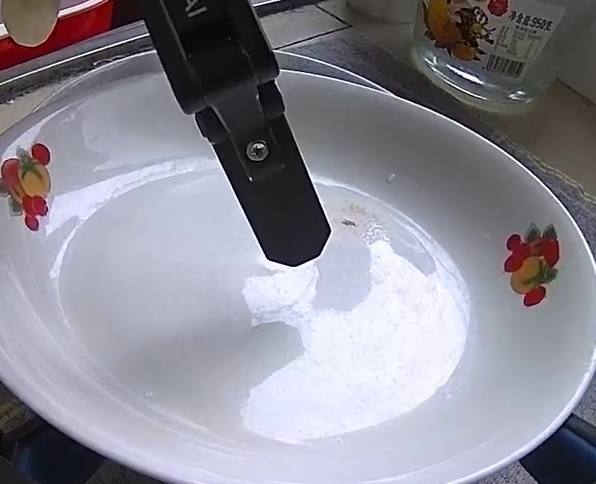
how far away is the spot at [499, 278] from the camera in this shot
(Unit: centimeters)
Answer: 17.1 centimeters.
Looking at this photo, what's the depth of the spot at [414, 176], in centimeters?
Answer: 20.0 centimeters.
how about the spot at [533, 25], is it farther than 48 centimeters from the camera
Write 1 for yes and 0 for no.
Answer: 0
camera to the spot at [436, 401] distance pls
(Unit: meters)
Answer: 0.139 meters.
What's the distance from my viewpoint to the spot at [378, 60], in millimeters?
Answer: 371 millimeters.
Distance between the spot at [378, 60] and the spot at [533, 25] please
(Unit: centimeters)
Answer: 10.0 centimeters.
